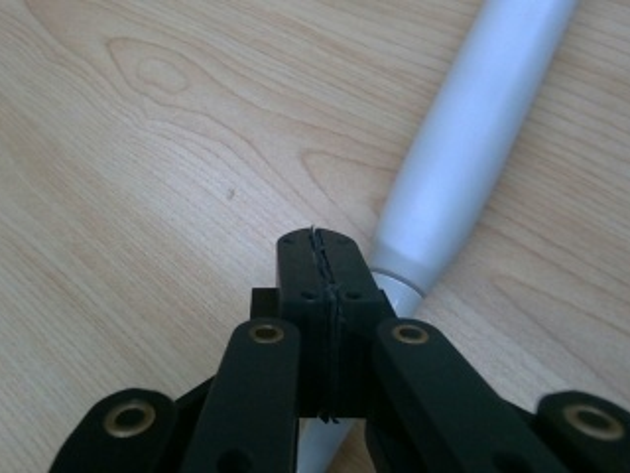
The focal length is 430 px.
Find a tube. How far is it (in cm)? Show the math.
Pixel: (469, 127)
Edges: (421, 125), (501, 165)
Size in pixels = √((501 - 421)² + (165 - 125)²) = 89 px
True size ≈ 2.4 cm
Depth = focal length · true size / size in pixels = 430 · 2.4 / 89 = 11.6 cm
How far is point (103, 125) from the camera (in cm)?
15.8
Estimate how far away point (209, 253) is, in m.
0.133
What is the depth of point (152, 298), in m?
0.131
